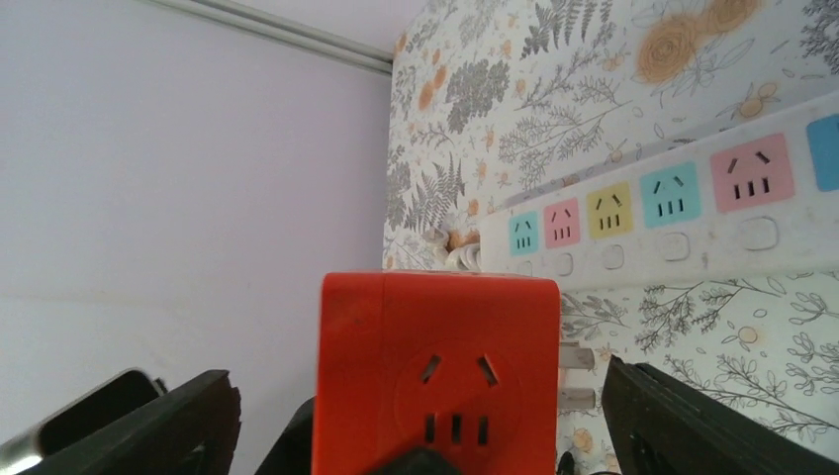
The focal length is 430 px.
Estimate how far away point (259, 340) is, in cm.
63.4
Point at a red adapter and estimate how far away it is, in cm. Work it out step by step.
Location: (438, 363)
Opposite edges: (318, 373), (556, 373)
Size in the image = 556 − 318 = 238 px
Physical size ≈ 5.7 cm
Distance = focal length × physical size ÷ size in the image = 430 × 5.7 ÷ 238 = 10.3 cm
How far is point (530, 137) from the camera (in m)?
0.407
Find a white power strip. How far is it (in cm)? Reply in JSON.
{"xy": [717, 210], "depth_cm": 22.6}
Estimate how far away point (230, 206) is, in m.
0.634
